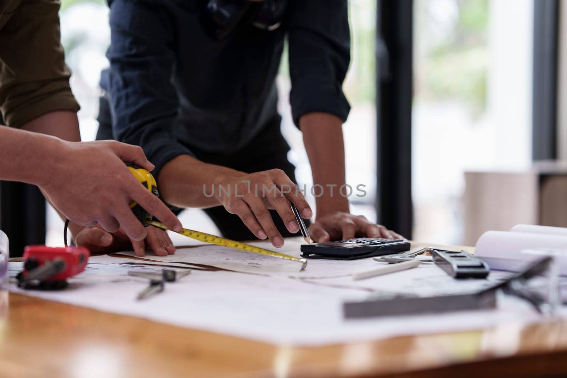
What gripper opening do I need for the red tool located at (51, 266)? Answer in feet. Digits only.
0.2
Is the pencil located at (300, 223) small enough across to fit a 0.08 ft opening?
Yes
Need to know the nearer one: the yellow tape measure located at (194, 234) or the black shirt cuff located at (318, 99).
yellow tape measure
the depth at the pencil located at (300, 223)? Answer in feet. Digits only.
4.1
